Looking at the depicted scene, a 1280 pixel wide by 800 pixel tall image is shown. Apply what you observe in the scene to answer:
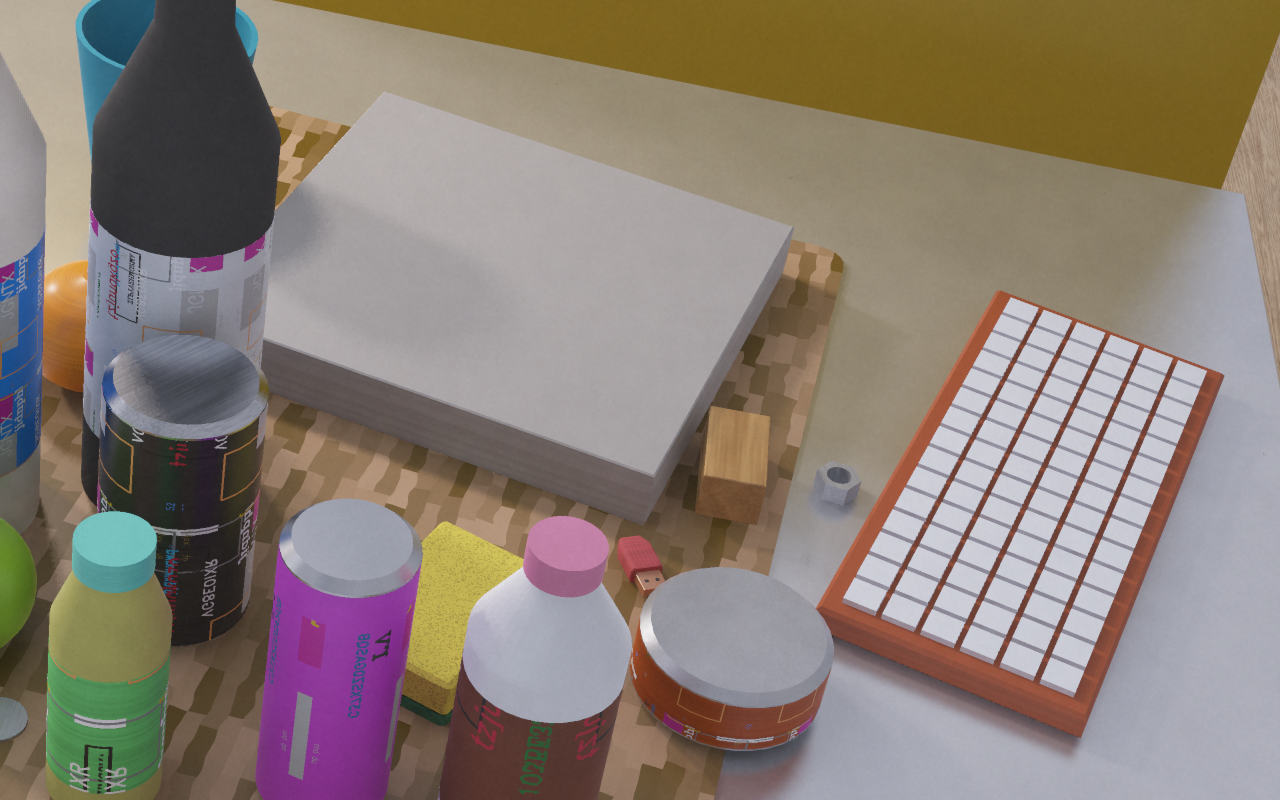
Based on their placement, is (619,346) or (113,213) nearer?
(113,213)

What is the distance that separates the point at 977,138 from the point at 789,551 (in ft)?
1.712

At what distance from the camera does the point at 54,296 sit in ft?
3.635

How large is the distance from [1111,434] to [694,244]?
23.7 centimetres

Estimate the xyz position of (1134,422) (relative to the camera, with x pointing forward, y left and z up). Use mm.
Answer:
(1240, -253, -12)

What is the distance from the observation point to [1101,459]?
47.64 inches

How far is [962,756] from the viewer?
1053 mm

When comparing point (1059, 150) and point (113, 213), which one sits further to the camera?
point (1059, 150)

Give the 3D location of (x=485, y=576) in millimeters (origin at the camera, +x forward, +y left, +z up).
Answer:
(1051, 67, -77)

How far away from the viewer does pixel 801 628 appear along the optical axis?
3.426ft

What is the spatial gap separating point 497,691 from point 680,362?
1.071ft

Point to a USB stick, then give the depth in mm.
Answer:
(640,563), 1099 mm

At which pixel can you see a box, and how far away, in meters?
(511, 302), 1.202 meters

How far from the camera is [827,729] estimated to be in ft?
3.451

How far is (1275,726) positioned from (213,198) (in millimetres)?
531

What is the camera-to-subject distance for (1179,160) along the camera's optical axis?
5.161ft

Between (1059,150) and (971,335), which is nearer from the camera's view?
(971,335)

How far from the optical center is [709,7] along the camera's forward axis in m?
1.541

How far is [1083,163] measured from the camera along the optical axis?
1.471m
